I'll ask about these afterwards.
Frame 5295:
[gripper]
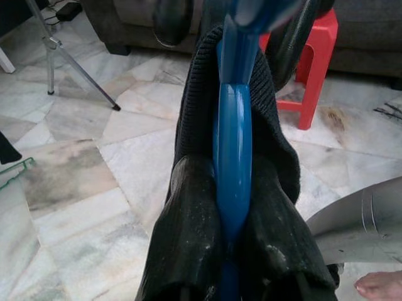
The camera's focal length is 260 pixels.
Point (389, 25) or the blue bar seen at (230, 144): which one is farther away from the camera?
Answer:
point (389, 25)
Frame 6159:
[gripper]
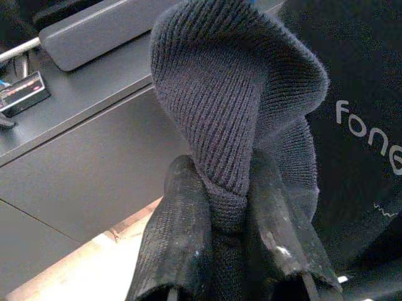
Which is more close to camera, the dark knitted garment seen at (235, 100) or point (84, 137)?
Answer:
the dark knitted garment seen at (235, 100)
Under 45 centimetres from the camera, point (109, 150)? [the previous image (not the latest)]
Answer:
no
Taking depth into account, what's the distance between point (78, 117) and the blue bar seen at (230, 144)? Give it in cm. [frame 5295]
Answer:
127.0 centimetres
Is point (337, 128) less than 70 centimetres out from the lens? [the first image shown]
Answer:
no
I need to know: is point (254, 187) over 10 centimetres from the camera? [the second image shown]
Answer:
no
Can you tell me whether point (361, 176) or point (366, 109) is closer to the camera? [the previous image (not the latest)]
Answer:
point (361, 176)
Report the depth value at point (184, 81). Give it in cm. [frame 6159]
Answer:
6.8 centimetres
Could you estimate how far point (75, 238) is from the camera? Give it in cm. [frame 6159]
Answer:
66.4 centimetres
